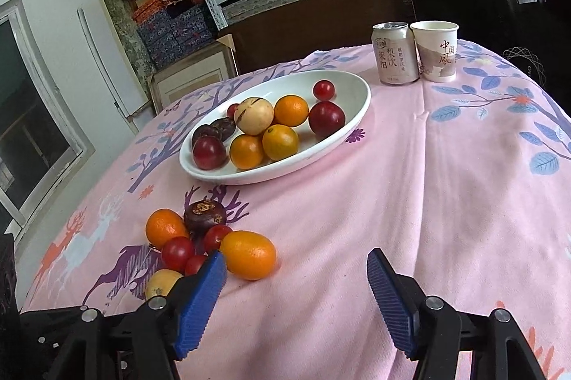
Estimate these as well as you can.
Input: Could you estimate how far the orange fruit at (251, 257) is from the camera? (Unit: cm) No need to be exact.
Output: About 16 centimetres from the camera.
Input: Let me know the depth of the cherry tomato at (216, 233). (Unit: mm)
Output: That's 191 millimetres.
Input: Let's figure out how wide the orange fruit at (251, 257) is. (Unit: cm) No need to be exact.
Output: About 4 centimetres.
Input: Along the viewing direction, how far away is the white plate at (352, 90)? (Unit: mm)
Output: I'd estimate 309 millimetres.
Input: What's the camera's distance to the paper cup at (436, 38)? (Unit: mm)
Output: I'd say 252 millimetres.
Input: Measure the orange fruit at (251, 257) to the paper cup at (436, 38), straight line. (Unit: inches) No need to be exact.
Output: The distance is about 13 inches.
